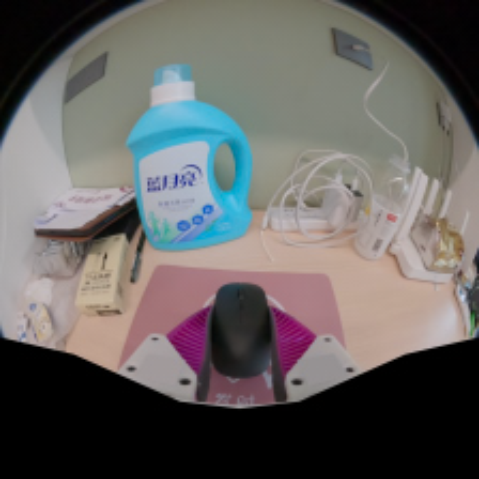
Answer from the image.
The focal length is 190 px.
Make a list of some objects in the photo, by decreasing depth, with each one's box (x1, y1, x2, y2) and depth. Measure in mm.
- white power strip: [269, 207, 357, 231]; 323 mm
- white cable: [261, 150, 372, 248]; 297 mm
- blue detergent bottle: [126, 64, 252, 250]; 240 mm
- pink mouse pad: [118, 265, 344, 406]; 230 mm
- white pill bottle: [355, 156, 411, 261]; 209 mm
- beige cardboard box: [75, 233, 128, 316]; 183 mm

